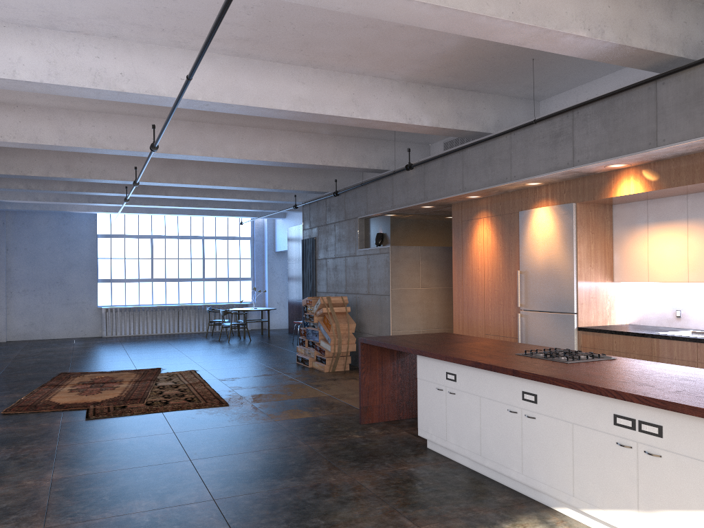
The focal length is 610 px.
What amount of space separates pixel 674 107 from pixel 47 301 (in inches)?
669

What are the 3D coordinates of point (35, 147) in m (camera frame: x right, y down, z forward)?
(-4.70, -1.78, 8.35)

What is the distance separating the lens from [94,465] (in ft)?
17.6

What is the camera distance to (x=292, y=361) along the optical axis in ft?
39.0

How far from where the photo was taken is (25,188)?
39.8 feet

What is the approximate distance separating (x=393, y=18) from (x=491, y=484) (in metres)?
3.57

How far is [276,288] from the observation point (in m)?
19.6

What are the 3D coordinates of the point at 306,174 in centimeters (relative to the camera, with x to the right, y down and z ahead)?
(-149, -215, 1277)

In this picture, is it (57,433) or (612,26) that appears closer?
(612,26)

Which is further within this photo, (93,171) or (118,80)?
(93,171)

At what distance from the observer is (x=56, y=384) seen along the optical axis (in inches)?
370

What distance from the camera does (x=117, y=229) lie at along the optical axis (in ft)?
59.3

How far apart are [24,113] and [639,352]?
26.6 ft

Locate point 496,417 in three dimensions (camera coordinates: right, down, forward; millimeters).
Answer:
(918, 1090, 4728)

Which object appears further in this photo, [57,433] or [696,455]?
[57,433]

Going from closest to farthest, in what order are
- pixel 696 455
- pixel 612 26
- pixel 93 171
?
pixel 696 455, pixel 612 26, pixel 93 171

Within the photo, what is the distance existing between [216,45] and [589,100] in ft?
12.2

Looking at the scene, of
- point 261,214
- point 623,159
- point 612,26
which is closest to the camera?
point 612,26

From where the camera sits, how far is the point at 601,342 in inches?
257

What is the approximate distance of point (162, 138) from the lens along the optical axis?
29.0 feet

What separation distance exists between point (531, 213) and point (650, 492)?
4470 mm

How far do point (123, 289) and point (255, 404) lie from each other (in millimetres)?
11942

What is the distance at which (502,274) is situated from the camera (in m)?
8.04
